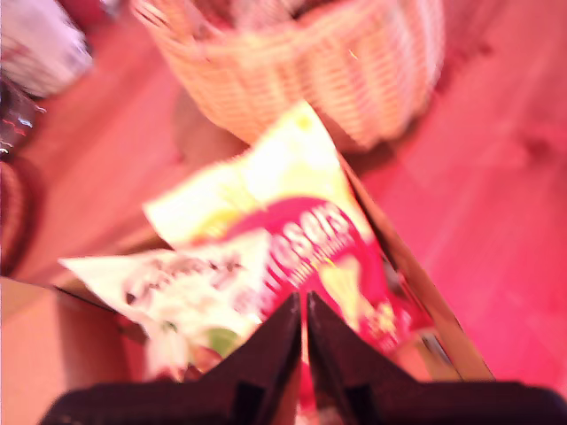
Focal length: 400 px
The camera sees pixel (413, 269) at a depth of 226 mm.
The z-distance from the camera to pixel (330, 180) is 243 mm.
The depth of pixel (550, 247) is 253 mm.
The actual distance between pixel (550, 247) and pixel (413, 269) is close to 98 mm.
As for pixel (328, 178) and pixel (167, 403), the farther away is pixel (328, 178).
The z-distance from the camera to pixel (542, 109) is 298 mm.
